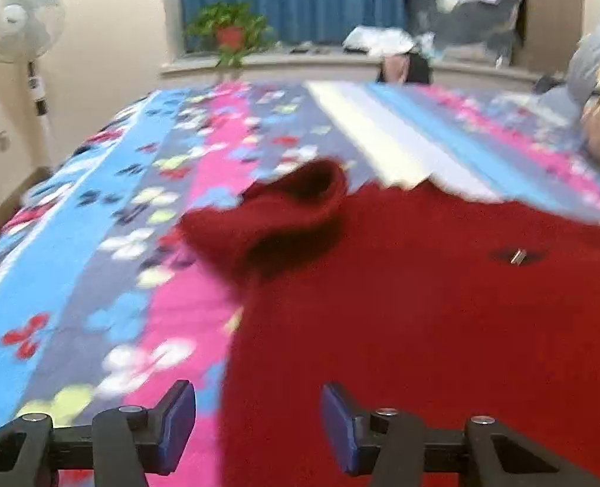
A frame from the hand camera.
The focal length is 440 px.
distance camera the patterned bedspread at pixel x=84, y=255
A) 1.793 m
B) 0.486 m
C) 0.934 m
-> B) 0.486 m
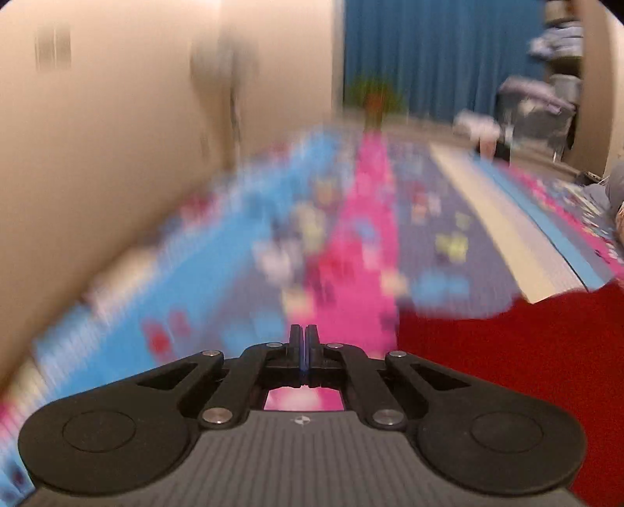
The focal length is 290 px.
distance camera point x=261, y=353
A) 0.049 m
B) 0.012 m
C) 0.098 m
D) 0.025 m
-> C) 0.098 m
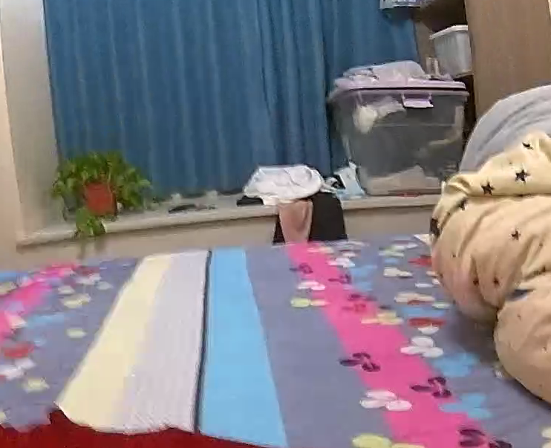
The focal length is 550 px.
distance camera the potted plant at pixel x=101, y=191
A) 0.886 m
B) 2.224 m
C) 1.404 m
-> B) 2.224 m
